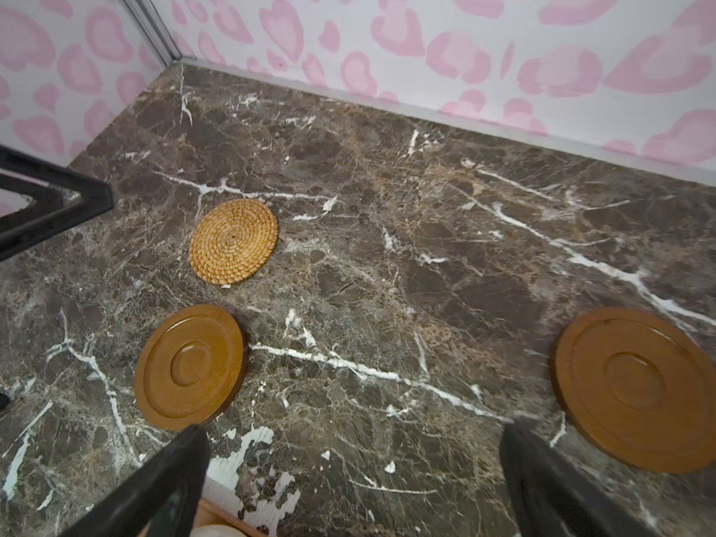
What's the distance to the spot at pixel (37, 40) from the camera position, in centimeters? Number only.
43.2
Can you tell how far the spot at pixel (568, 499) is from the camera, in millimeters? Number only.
67
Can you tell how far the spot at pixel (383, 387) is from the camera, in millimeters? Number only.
261
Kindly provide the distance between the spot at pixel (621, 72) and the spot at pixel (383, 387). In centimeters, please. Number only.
35.8
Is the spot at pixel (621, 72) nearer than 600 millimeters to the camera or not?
yes
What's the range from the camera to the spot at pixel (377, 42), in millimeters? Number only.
381
